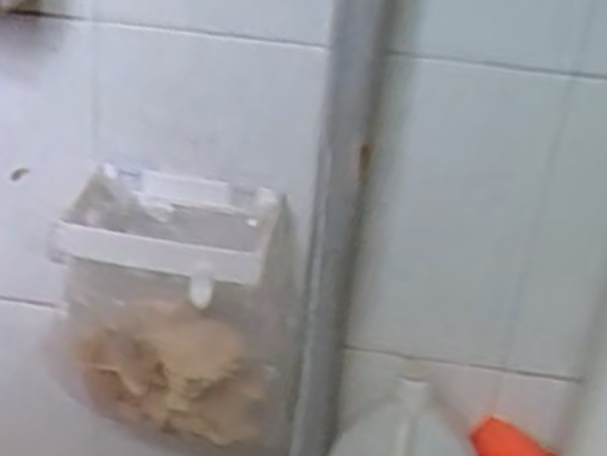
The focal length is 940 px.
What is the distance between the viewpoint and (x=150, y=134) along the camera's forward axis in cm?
87.6

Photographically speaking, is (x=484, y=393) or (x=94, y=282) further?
(x=484, y=393)

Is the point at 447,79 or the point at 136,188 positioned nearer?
the point at 447,79

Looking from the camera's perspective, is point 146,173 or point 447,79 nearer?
point 447,79

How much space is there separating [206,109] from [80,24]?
134 mm

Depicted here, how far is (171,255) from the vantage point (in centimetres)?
79.4

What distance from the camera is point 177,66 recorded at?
2.735 ft

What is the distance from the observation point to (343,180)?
80.6 centimetres

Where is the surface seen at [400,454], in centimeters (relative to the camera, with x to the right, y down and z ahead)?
(8.8, 20.7, 86.2)

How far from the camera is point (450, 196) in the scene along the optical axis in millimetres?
882

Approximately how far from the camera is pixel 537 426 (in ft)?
3.065

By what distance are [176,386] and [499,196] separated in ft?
1.140

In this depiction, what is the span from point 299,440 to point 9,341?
0.329m

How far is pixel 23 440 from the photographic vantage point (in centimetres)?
103.6

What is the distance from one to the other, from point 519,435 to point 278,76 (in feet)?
1.386

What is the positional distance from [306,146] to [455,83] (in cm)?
13.7

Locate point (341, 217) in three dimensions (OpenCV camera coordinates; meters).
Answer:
(0.033, -0.009, 0.822)

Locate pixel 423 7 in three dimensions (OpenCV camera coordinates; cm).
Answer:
(10.8, -19.9, 87.1)

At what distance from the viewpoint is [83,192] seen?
88.8cm

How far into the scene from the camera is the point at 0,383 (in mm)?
1012

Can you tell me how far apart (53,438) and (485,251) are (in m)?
0.511
